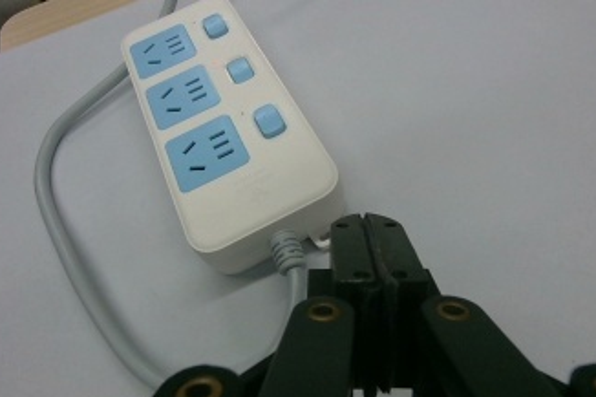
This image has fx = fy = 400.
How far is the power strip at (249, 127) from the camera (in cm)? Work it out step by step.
True size ≈ 7.0 cm
Edges: (159, 159), (299, 110)
Apparent size = sqrt((299 - 159)^2 + (159 - 110)^2) = 148 px
Depth = focal length * true size / apparent size = 400 * 7.0 / 148 = 18.9 cm
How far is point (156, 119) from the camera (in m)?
0.199
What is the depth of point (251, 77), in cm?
20.4
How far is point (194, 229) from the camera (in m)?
0.166
